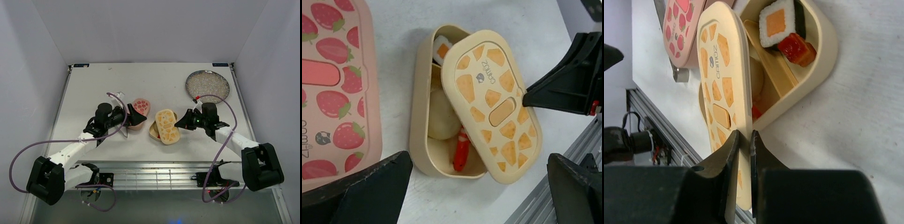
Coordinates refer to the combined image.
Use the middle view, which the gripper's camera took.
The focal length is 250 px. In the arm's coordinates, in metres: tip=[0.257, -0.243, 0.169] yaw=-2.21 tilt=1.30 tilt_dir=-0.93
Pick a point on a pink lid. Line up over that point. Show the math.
Pink lid: at (319, 90)
Spot straight below the gripper: (373, 177)
Gap right in the image ~ -0.068 m
Gap up in the image ~ 0.056 m
Image right, in the arm's axes = (cos(yaw), sin(yaw)) = (cos(-2.21), sin(-2.21)) = (-0.597, -0.803)
Image up, in the arm's axes = (-sin(yaw), cos(yaw)) = (0.803, -0.597)
Move = gap right * image right + gap up * image up = -0.068 * (-0.597, -0.803) + 0.056 * (0.803, -0.597) = (0.086, 0.021) m
New position = tip + move = (0.257, -0.243) + (0.086, 0.021) = (0.343, -0.222) m
Length of the move = sqrt(0.086**2 + 0.021**2) = 0.089 m
Lined up before the move (within 0.02 m)? 0.089 >= 0.02, so no
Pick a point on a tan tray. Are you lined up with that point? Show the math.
Tan tray: at (422, 102)
Spot straight below the gripper: (373, 177)
Gap right in the image ~ 0.027 m
Gap up in the image ~ 0.079 m
Image right, in the arm's axes = (cos(yaw), sin(yaw)) = (cos(-2.21), sin(-2.21)) = (-0.597, -0.803)
Image up, in the arm's axes = (-sin(yaw), cos(yaw)) = (0.803, -0.597)
Move = gap right * image right + gap up * image up = 0.027 * (-0.597, -0.803) + 0.079 * (0.803, -0.597) = (0.047, -0.069) m
New position = tip + move = (0.257, -0.243) + (0.047, -0.069) = (0.304, -0.312) m
Length of the move = sqrt(0.047**2 + (-0.069)**2) = 0.083 m
Lined up (within 0.02 m)? 0.083 >= 0.02, so no
